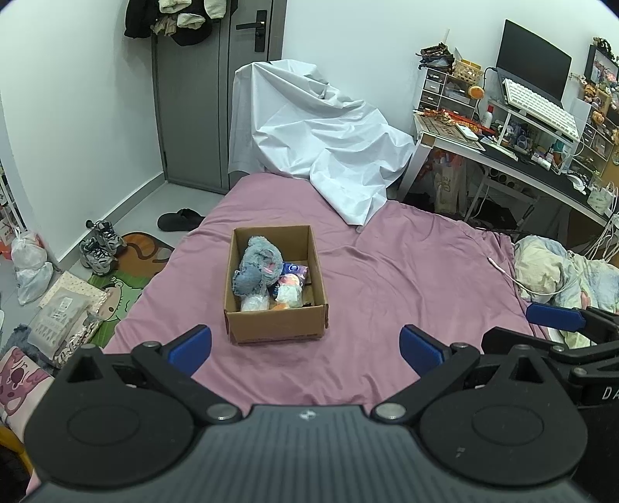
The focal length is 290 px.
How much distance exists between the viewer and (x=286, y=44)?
101.7 centimetres

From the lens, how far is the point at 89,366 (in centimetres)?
7.0

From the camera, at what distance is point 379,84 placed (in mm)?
1025

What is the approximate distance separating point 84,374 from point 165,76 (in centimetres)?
175.1

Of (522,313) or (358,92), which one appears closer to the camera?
(522,313)

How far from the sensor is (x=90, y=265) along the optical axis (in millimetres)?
1077

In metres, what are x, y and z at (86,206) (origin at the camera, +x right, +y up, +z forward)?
(-1.131, 0.266, 1.151)

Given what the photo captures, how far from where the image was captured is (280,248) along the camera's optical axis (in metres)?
0.60

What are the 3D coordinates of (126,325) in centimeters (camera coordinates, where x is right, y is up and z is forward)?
(-34.3, -12.8, 46.3)

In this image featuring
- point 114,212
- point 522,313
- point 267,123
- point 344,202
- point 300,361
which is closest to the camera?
point 300,361

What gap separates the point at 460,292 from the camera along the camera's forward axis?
59.5cm

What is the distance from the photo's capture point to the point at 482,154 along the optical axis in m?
0.69

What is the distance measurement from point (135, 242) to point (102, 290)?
34.0 centimetres

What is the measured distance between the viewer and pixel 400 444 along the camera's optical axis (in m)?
0.05

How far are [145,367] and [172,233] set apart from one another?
143.7cm

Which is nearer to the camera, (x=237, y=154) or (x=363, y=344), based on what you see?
(x=363, y=344)

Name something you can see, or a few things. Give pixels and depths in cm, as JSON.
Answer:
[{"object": "grey plush", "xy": [257, 271], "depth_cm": 50.4}, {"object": "pink sheet", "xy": [406, 294], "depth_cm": 57.6}, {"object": "white wad", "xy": [289, 295], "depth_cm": 50.1}, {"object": "blue packet", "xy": [295, 268], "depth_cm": 56.2}]

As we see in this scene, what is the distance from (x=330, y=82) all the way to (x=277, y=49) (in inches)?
11.48
